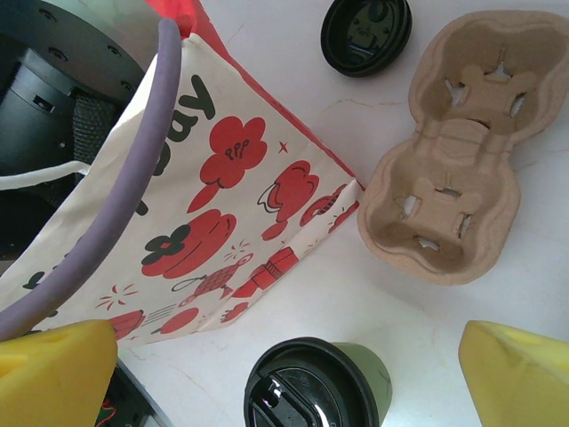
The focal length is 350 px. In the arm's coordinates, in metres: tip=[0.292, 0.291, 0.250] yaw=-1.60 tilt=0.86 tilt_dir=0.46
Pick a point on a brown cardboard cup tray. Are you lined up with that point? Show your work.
Brown cardboard cup tray: at (442, 191)
Spot straight below the gripper: (420, 320)
Error right in the picture ≈ 0.028 m
Error up in the picture ≈ 0.110 m
Picture right, in the arm's axes = (cos(yaw), sin(yaw)) = (cos(-1.60), sin(-1.60)) = (-0.029, -1.000)
Picture up, in the arm's axes = (-sin(yaw), cos(yaw)) = (1.000, -0.029)
Move = error right × picture right + error up × picture up = 0.028 × (-0.029, -1.000) + 0.110 × (1.000, -0.029) = (0.109, -0.031) m
New position = tip + move = (0.292, 0.291) + (0.109, -0.031) = (0.401, 0.260) m
Length of the move = √(0.109² + (-0.031)²) = 0.113 m
Lined up (within 0.02 m)? 0.113 ≥ 0.02, so no
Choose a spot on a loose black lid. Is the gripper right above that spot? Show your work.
Loose black lid: at (366, 34)
Spot straight below the gripper: (420, 320)
Error right in the picture ≈ -0.023 m
Error up in the picture ≈ 0.281 m
Picture right, in the arm's axes = (cos(yaw), sin(yaw)) = (cos(-1.60), sin(-1.60)) = (-0.029, -1.000)
Picture up, in the arm's axes = (-sin(yaw), cos(yaw)) = (1.000, -0.029)
Move = error right × picture right + error up × picture up = -0.023 × (-0.029, -1.000) + 0.281 × (1.000, -0.029) = (0.282, 0.015) m
New position = tip + move = (0.292, 0.291) + (0.282, 0.015) = (0.574, 0.306) m
Length of the move = √(0.282² + 0.015²) = 0.282 m
Lined up (within 0.02 m)? 0.282 ≥ 0.02, so no
